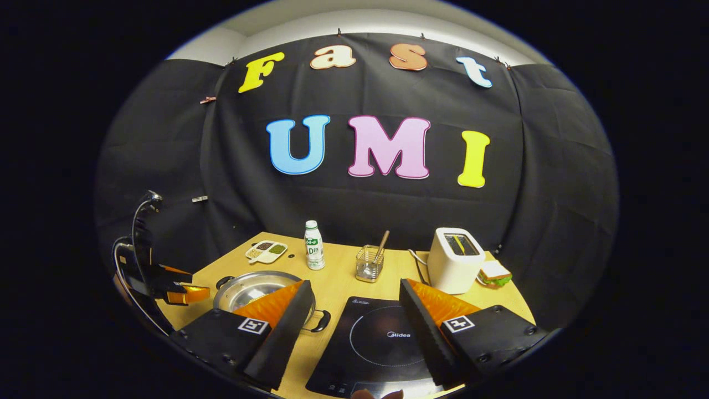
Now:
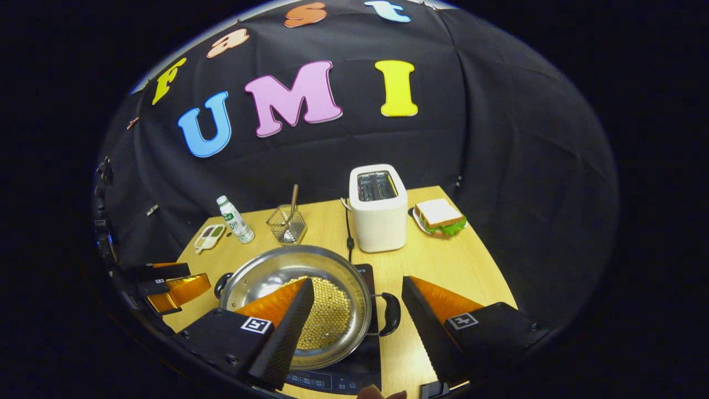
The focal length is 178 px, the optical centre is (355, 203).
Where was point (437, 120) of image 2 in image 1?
[496, 193]
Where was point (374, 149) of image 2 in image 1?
[443, 213]
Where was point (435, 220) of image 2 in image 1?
[492, 275]
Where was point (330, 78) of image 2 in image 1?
[425, 139]
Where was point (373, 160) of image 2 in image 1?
[442, 222]
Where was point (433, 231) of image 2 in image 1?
[488, 283]
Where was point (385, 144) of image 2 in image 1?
[452, 209]
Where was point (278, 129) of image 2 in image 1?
[370, 174]
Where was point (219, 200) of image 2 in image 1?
[309, 224]
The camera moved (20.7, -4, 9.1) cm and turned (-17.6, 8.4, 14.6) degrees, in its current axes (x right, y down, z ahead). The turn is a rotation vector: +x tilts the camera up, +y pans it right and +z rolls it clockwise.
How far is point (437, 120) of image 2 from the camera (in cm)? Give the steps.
Match in image 1: (496, 193)
Lens distortion: too large to triangulate
Depth ≈ 67.3 cm
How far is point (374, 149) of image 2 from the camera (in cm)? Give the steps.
Match in image 1: (443, 213)
Lens distortion: too large to triangulate
Depth ≈ 73.6 cm
